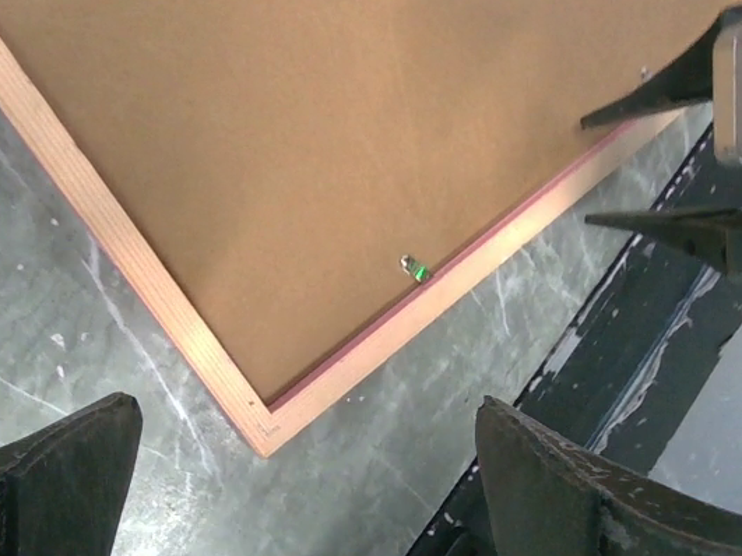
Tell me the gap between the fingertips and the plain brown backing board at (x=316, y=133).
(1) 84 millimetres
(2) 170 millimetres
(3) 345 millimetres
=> 2
